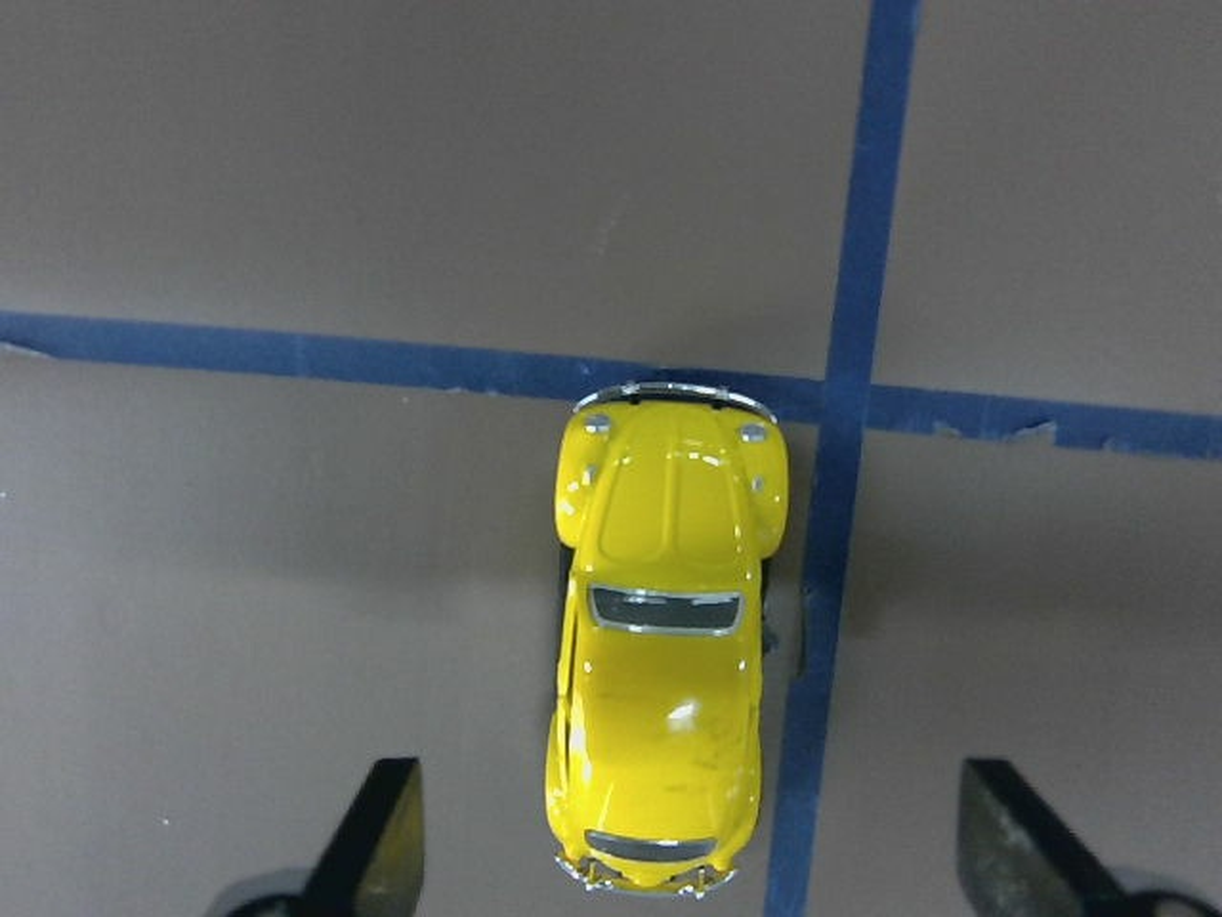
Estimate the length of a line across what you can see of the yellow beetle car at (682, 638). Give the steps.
Physical size ≈ 4.0 cm
Edge pixels: (562, 630), (764, 644)
Apparent size = √((764 - 562)² + (644 - 630)²) = 202 px
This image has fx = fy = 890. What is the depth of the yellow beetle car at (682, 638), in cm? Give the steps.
Distance = focal length · physical size / apparent size = 890 · 4.0 / 202 = 17.6 cm
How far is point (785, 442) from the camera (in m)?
0.18
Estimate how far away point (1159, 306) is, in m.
0.19
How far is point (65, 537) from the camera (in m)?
0.21
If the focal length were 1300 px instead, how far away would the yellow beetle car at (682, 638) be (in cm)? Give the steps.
Distance = focal length · physical size / apparent size = 1300 · 4.0 / 202 = 25.7 cm
